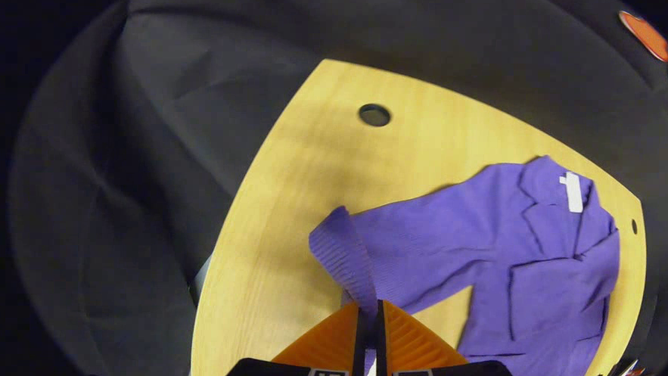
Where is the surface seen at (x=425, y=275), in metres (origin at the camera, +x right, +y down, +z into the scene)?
(0.113, 0.123, 0.268)

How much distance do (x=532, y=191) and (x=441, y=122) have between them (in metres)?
0.218

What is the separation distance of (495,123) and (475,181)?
0.614 ft

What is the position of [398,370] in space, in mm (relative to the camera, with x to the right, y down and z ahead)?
(20, 72, 59)

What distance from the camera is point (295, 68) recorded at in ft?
1.515

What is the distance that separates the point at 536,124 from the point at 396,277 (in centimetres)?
48.9

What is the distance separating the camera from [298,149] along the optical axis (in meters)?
0.351

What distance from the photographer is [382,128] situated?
0.375 meters

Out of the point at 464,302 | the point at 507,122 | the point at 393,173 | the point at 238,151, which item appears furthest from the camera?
the point at 238,151

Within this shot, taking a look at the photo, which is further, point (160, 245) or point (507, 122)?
point (160, 245)

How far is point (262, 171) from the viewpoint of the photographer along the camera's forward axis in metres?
0.333

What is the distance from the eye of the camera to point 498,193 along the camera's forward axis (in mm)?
320

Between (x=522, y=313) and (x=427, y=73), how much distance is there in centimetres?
50.1

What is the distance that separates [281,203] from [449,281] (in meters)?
0.247

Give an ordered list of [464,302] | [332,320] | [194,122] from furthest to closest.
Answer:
[194,122] → [464,302] → [332,320]

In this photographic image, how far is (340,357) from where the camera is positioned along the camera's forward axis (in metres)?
0.071

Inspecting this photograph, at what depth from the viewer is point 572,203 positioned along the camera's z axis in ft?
1.009

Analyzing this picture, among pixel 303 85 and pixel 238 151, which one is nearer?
pixel 303 85

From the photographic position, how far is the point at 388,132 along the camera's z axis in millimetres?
371

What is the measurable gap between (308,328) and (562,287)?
41.6cm

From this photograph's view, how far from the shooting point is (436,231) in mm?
295

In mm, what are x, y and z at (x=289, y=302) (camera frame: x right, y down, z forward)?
(-58, 153, 255)

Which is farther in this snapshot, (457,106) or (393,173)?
(457,106)
